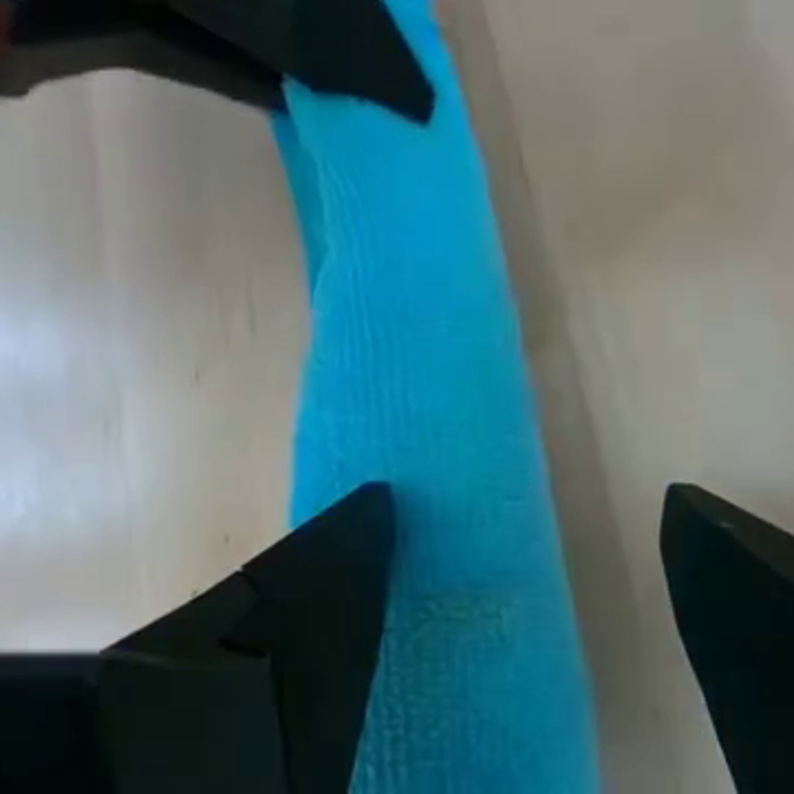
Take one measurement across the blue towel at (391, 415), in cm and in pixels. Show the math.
Physical size: about 4.2 cm
Edge pixels: (295, 434), (529, 388)
Apparent size = sqrt((529 - 295)^2 + (434 - 388)^2) = 238 px
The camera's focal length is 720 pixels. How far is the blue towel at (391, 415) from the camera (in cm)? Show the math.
Distance from the camera = focal length * physical size / apparent size = 720 * 4.2 / 238 = 12.7 cm
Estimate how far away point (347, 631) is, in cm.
8.0
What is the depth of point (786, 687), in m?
0.070
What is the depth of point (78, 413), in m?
0.230
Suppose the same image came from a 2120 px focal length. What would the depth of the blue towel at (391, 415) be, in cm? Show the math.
Distance from the camera = focal length * physical size / apparent size = 2120 * 4.2 / 238 = 37.4 cm
